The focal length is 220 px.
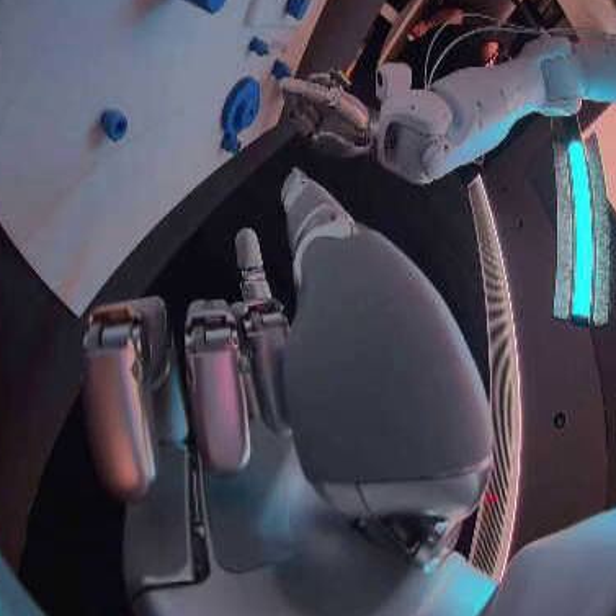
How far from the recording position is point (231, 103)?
18.8 cm

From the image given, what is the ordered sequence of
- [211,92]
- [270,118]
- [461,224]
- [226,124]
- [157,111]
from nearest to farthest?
1. [157,111]
2. [211,92]
3. [226,124]
4. [270,118]
5. [461,224]

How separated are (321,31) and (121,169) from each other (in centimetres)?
34.1

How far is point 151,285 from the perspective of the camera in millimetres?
282

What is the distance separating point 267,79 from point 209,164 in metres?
0.121

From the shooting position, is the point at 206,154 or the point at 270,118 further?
the point at 270,118

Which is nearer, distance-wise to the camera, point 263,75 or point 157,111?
point 157,111

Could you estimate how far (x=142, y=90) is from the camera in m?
0.092

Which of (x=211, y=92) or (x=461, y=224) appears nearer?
(x=211, y=92)

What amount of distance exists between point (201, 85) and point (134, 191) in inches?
3.80

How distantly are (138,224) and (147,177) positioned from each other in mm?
45

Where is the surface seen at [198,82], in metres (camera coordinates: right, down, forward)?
(-0.096, -0.152, 0.135)

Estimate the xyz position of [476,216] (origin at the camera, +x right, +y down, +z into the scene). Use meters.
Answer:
(1.695, -0.694, 1.750)

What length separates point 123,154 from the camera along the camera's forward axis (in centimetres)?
11.1

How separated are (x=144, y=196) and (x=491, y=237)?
226.6 centimetres

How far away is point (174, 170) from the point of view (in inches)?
7.25

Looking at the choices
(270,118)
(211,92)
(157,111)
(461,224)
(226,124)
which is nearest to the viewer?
(157,111)

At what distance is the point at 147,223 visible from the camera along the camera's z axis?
7.54 inches

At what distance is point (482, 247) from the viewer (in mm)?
1547

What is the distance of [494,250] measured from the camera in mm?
1440

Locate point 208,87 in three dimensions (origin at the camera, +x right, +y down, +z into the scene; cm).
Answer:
(-9.4, -16.1, 15.0)

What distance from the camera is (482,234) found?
160.0cm

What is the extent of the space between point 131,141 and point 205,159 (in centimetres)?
12.3
